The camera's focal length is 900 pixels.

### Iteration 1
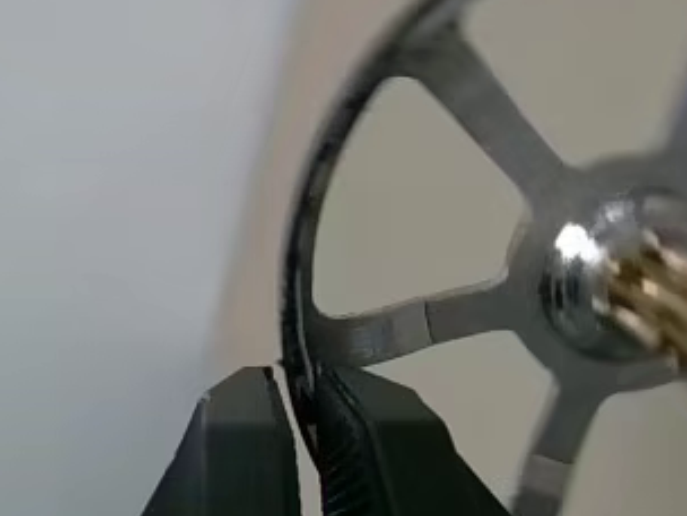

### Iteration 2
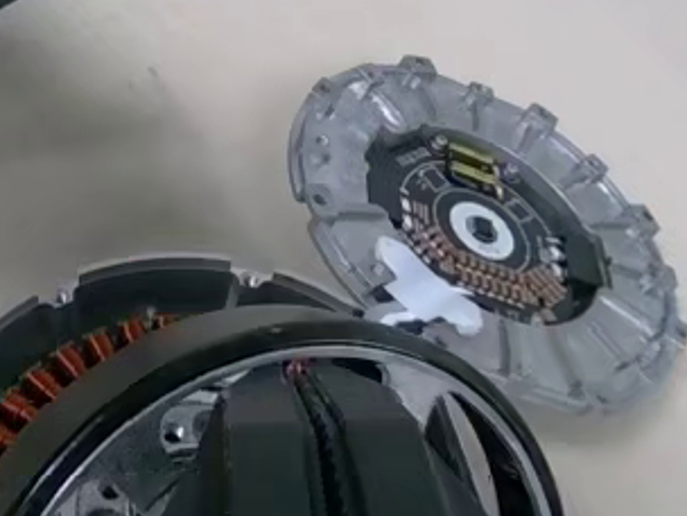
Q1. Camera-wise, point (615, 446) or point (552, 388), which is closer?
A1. point (552, 388)

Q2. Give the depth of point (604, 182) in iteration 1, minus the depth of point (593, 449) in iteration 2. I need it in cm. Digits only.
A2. -9.3

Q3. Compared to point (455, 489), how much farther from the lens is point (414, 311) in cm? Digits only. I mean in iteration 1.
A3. 2.8

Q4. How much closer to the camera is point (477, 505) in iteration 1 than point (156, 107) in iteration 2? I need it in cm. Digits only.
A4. 14.7

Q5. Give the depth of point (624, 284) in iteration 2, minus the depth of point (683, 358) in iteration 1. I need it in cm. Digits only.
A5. 10.3

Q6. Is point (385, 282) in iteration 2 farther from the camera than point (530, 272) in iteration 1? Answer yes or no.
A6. yes

